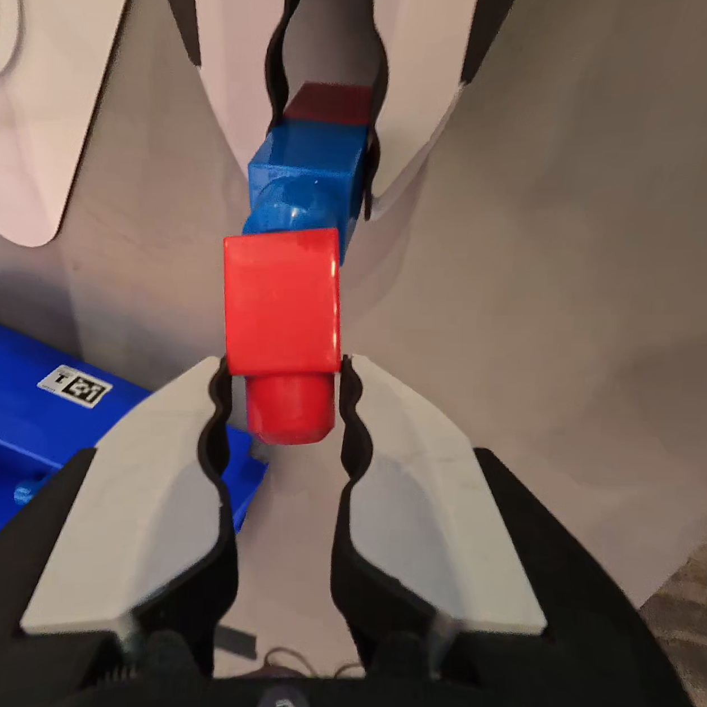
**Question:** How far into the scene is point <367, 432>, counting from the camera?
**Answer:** Somewhere near 3.8in.

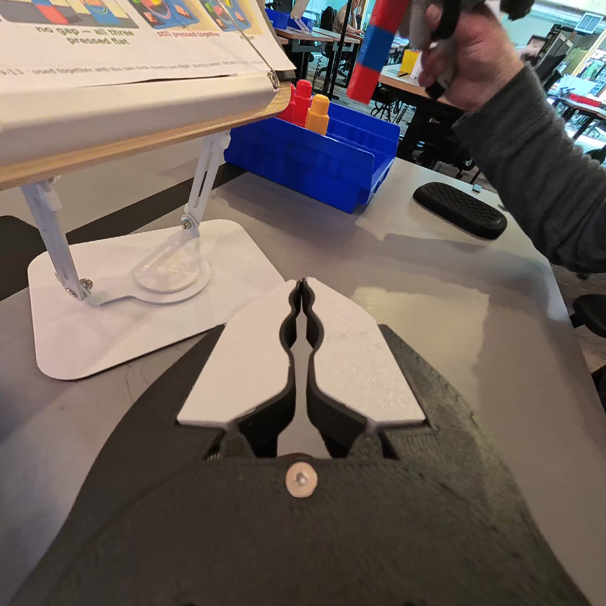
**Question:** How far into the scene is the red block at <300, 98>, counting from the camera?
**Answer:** Somewhere near 17.2in.

